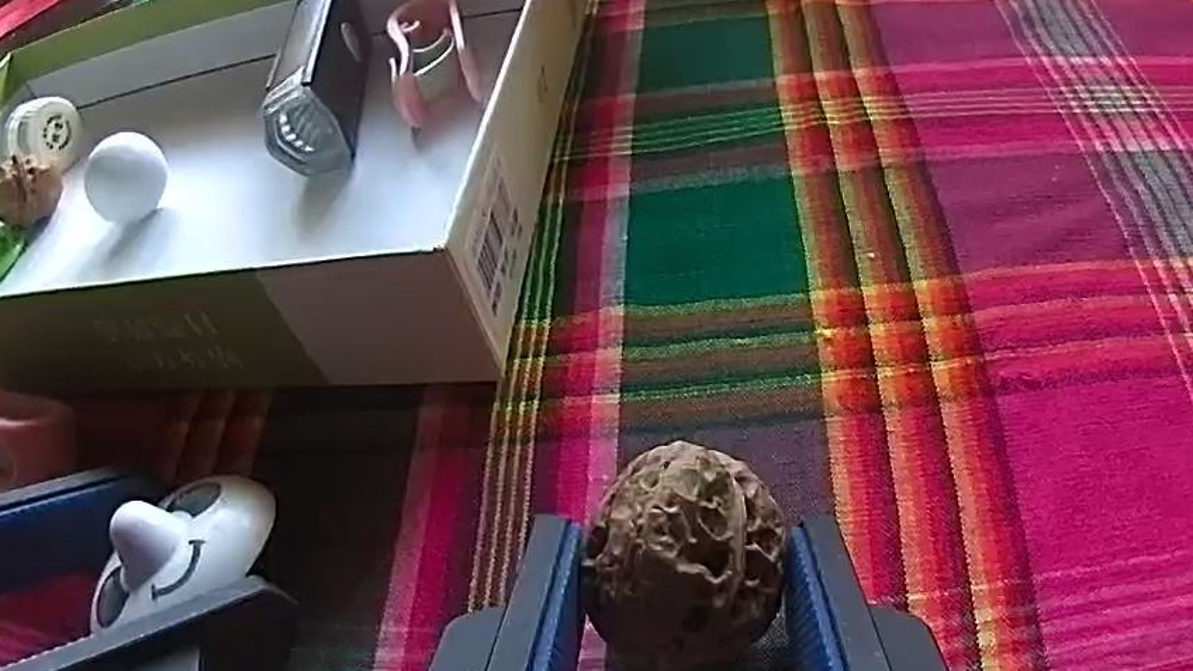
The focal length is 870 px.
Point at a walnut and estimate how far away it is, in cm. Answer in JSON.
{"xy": [685, 539], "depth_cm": 10.8}
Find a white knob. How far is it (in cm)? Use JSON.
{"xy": [147, 533], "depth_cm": 12.1}
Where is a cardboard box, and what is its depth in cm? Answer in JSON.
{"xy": [381, 273], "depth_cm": 14.0}
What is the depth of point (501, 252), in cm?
16.4
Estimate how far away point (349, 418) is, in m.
0.164
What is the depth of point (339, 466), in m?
0.157
